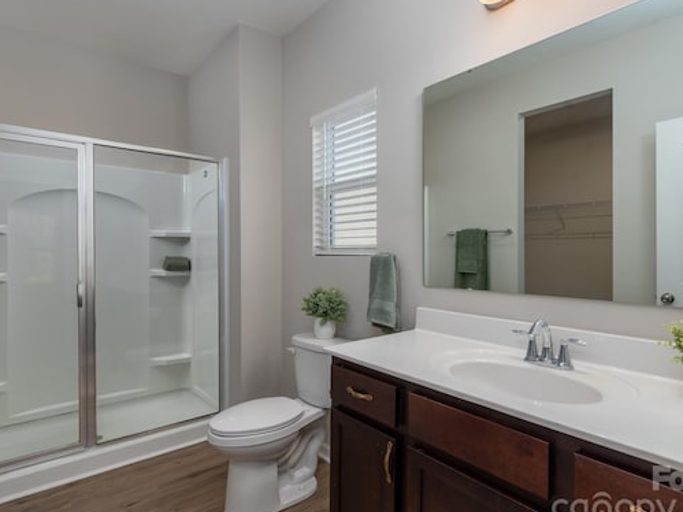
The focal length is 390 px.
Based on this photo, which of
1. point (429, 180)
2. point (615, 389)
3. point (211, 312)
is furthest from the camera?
point (211, 312)

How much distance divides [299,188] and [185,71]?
67.1 inches

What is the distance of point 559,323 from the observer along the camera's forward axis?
1.32 metres

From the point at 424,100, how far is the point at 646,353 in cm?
128

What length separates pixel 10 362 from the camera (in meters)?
2.49

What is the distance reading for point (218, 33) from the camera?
269 centimetres

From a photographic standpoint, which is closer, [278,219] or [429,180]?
[429,180]

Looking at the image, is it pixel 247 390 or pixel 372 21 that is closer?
pixel 372 21

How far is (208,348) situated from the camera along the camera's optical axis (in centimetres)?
286

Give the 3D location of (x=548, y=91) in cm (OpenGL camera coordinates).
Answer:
(74, 59, -136)

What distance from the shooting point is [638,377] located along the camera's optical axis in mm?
1079

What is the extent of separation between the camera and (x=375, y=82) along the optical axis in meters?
2.00

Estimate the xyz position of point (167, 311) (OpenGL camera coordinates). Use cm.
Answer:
(-129, -41, -295)

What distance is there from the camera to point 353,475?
1346 mm

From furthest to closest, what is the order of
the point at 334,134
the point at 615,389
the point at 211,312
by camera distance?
the point at 211,312
the point at 334,134
the point at 615,389

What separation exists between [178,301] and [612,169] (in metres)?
2.82

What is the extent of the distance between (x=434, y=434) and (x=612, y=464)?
0.44 meters

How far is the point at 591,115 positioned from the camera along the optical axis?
1.24m

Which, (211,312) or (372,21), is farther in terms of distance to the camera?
(211,312)

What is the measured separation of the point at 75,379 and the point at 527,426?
2.66m

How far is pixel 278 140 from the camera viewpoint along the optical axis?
8.86ft

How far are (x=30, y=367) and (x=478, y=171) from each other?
9.52 feet

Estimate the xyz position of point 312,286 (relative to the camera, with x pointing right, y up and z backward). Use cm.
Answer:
(-18, -19, -244)
